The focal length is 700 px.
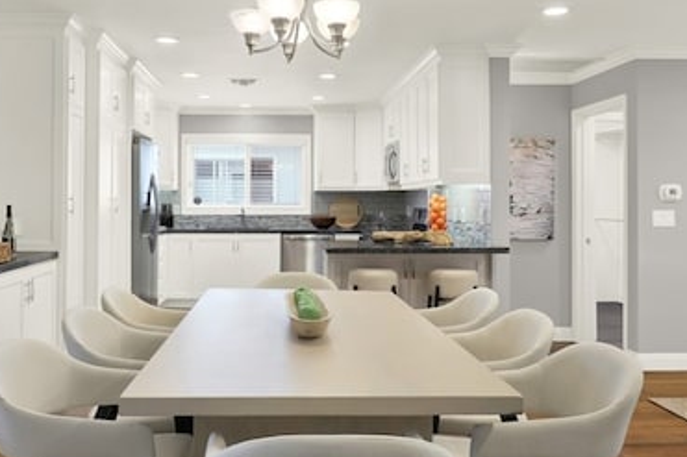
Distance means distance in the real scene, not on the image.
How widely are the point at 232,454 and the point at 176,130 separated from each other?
299 inches

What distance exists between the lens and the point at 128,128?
562cm

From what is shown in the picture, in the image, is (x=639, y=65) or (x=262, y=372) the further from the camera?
(x=639, y=65)

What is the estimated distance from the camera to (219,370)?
188 cm

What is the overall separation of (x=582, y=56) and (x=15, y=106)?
4.26 metres

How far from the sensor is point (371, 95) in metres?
7.61

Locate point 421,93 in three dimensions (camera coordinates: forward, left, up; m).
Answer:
(5.83, -0.64, 1.13)

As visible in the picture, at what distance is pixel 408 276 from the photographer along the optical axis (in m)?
5.08

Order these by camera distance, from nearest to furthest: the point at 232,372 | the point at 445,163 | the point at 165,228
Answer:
1. the point at 232,372
2. the point at 445,163
3. the point at 165,228

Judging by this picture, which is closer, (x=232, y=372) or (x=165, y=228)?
(x=232, y=372)

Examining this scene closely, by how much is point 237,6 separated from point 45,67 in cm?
131

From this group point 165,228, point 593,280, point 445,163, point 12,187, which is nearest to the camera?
point 12,187

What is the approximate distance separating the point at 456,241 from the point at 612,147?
417cm

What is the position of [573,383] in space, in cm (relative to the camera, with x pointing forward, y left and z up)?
(232, -73, -50)

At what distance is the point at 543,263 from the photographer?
6.41 m

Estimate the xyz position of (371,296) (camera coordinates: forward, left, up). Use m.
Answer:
(3.46, -0.13, -0.33)

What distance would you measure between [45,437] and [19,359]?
0.45 m

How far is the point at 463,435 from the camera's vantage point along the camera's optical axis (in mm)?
2444

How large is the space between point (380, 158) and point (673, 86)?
349 centimetres

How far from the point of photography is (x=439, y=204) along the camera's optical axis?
6.07 metres

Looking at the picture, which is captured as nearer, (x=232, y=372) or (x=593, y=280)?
(x=232, y=372)

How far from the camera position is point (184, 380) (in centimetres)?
178

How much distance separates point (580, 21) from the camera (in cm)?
453
